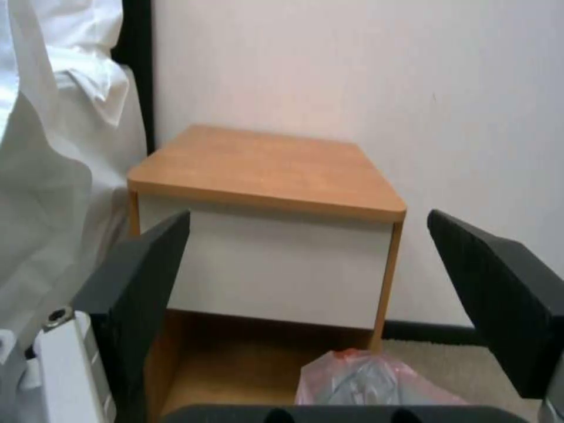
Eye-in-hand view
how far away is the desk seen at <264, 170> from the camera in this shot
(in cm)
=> 45 centimetres.
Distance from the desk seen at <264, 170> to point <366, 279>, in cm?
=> 20 centimetres.
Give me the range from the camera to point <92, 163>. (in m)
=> 0.42 metres.
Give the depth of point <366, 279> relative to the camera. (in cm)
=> 42 centimetres.
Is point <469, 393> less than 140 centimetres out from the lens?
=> Yep.
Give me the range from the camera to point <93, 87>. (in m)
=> 0.43 metres.
